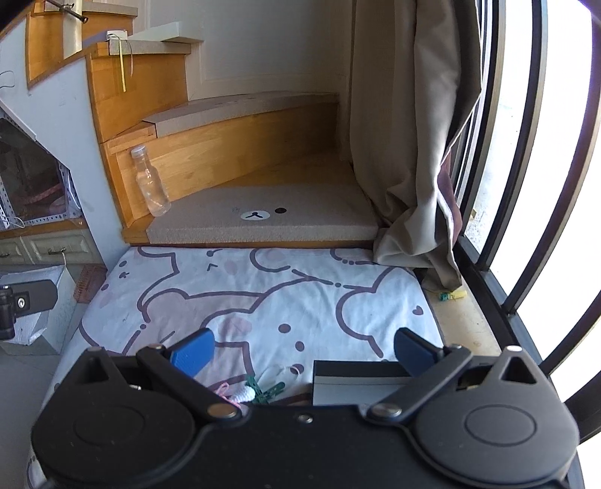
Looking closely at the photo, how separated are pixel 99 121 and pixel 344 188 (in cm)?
65.2

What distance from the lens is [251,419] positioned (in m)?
0.053

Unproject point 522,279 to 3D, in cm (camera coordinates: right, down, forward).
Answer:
(37.4, 3.2, 37.9)

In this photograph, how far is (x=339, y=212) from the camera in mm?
650

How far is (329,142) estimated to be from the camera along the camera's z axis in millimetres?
1027

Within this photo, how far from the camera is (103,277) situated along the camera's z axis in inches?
28.58

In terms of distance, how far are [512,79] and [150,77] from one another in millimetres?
905

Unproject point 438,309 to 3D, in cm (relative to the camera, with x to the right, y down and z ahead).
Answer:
(29.8, 11.0, 57.8)

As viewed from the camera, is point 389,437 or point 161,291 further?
point 161,291

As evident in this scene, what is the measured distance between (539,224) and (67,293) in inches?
47.11

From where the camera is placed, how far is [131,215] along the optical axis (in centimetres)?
61.6

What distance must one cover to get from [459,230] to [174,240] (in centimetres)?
65.9

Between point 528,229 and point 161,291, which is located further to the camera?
point 161,291

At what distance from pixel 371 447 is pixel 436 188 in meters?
0.512

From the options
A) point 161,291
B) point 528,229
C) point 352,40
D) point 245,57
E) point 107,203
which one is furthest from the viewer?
point 245,57

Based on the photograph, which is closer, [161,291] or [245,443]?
[245,443]

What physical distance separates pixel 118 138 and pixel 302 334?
0.582 m

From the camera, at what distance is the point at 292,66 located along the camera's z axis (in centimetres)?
84.8

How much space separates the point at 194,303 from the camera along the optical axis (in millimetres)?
504

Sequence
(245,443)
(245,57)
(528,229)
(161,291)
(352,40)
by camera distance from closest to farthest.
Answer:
(245,443)
(528,229)
(161,291)
(352,40)
(245,57)

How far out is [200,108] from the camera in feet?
2.166

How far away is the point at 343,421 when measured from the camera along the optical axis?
0.053m

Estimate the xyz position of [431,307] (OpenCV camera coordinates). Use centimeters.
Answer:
(28.3, 10.6, 58.3)
